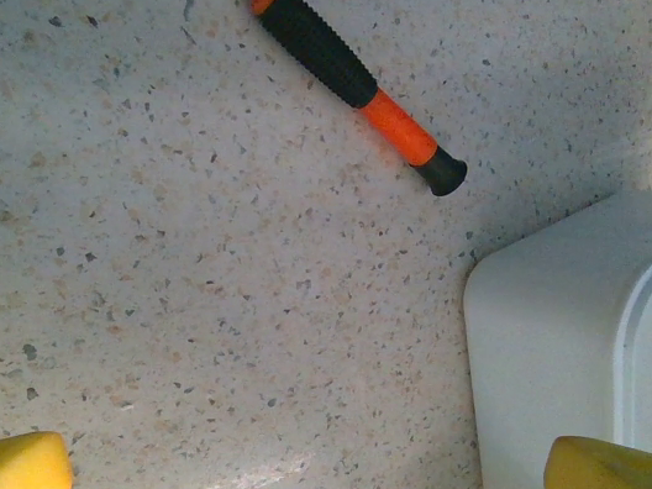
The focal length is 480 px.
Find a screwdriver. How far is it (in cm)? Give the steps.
Location: (355, 87)
Edge pixels: (344, 101), (371, 74)
Size in the image = sqrt((371 - 344)^2 + (101 - 74)^2) = 38 px
Actual size: about 1.2 cm
Distance from the camera = focal length * actual size / size in the image = 480 * 1.2 / 38 = 15.2 cm
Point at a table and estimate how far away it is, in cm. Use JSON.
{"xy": [152, 299], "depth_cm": 14.2}
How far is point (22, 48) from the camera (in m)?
0.12
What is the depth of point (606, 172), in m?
0.25
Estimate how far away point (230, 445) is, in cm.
16.5
